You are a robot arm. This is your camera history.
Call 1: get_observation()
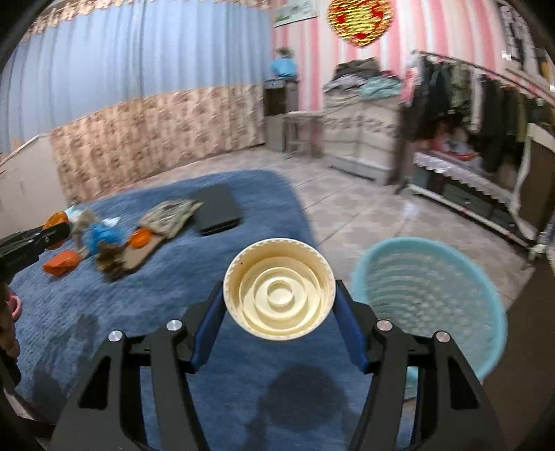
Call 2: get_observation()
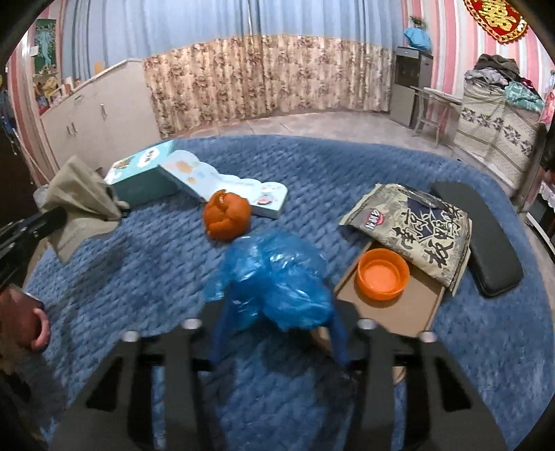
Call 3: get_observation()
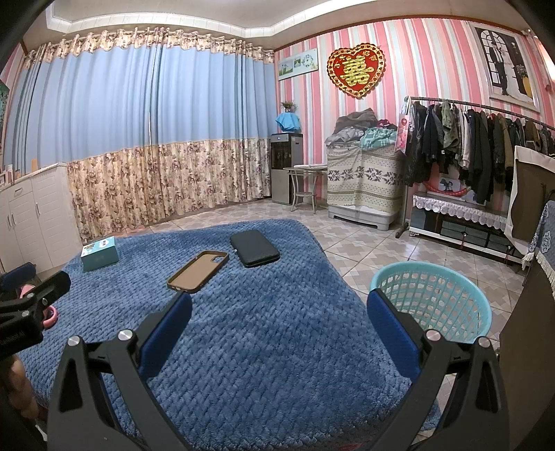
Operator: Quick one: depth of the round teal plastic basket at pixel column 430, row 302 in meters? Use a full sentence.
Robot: The round teal plastic basket at pixel column 430, row 302 has a depth from the camera of 0.379 metres.
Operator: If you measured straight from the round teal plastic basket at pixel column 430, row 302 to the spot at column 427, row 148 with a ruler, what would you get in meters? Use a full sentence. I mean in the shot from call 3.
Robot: The distance separating the round teal plastic basket at pixel column 430, row 302 and the spot at column 427, row 148 is roughly 1.594 metres.
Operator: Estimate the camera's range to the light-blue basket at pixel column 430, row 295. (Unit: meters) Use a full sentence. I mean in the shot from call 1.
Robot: The light-blue basket at pixel column 430, row 295 appears at a camera distance of 0.314 metres.
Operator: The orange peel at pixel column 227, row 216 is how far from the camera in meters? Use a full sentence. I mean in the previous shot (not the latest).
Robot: The camera's distance to the orange peel at pixel column 227, row 216 comes out to 0.176 metres.
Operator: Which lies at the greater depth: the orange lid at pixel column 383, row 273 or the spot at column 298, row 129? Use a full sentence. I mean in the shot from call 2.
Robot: Seen from the camera, of the orange lid at pixel column 383, row 273 and the spot at column 298, row 129 the further one is the spot at column 298, row 129.
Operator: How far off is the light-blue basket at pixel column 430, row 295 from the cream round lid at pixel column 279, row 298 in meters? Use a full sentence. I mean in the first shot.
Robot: A string stretched from the cream round lid at pixel column 279, row 298 to the light-blue basket at pixel column 430, row 295 would measure 0.358 metres.
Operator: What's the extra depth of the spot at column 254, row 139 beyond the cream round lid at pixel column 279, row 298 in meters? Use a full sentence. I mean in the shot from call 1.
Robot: Along the optical axis, the spot at column 254, row 139 is offset behind the cream round lid at pixel column 279, row 298 by 2.806 metres.
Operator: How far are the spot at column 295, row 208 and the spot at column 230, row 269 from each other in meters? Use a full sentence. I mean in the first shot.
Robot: Taking depth into account, the spot at column 295, row 208 and the spot at column 230, row 269 are 0.310 metres apart.
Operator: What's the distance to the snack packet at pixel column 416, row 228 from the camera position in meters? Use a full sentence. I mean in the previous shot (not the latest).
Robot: The snack packet at pixel column 416, row 228 is at a depth of 0.157 metres.
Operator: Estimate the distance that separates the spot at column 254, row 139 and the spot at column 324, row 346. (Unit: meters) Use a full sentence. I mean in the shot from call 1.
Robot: A straight line from the spot at column 254, row 139 to the spot at column 324, row 346 would be 3.111 metres long.
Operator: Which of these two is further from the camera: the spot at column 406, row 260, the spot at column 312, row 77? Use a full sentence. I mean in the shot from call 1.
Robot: Checking the spot at column 406, row 260 against the spot at column 312, row 77, the farther from the camera turns out to be the spot at column 312, row 77.
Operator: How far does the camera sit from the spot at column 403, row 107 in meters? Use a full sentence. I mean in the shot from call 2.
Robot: The depth of the spot at column 403, row 107 is 1.954 metres.
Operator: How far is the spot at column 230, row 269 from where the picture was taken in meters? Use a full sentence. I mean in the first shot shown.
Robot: Along the camera's viewing axis, the spot at column 230, row 269 is 0.119 metres out.
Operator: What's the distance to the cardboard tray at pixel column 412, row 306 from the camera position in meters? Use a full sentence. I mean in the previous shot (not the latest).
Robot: The cardboard tray at pixel column 412, row 306 is at a depth of 0.124 metres.
